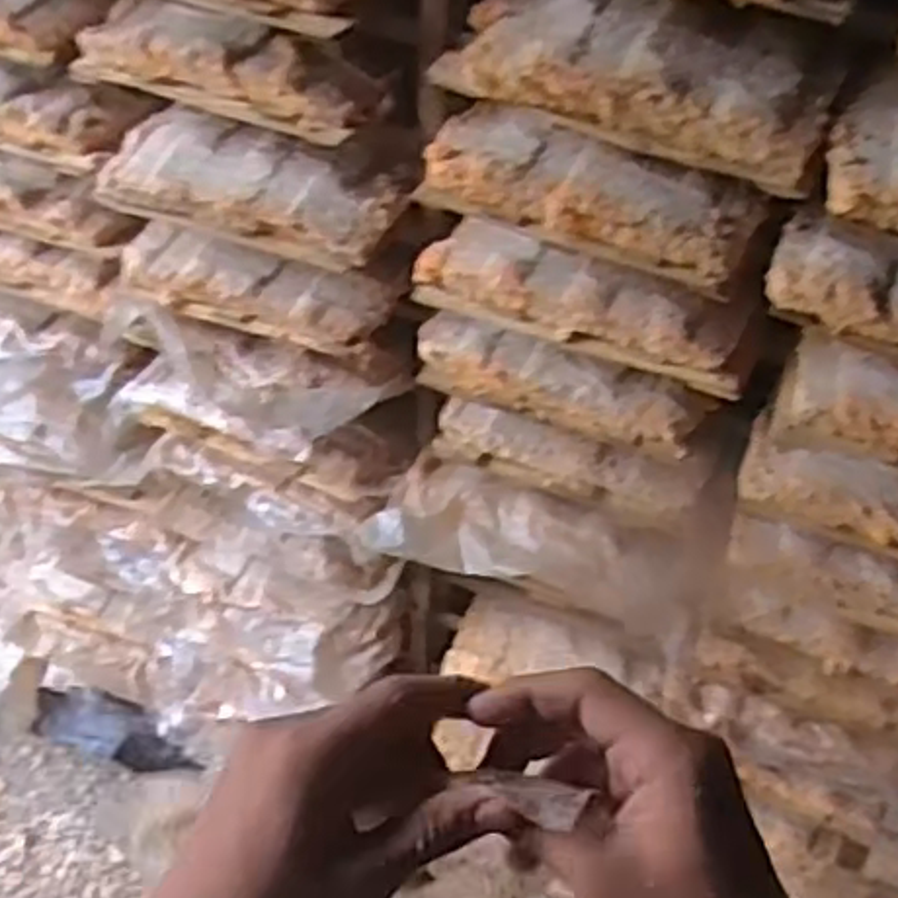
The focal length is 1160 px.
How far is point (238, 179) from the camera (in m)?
0.87
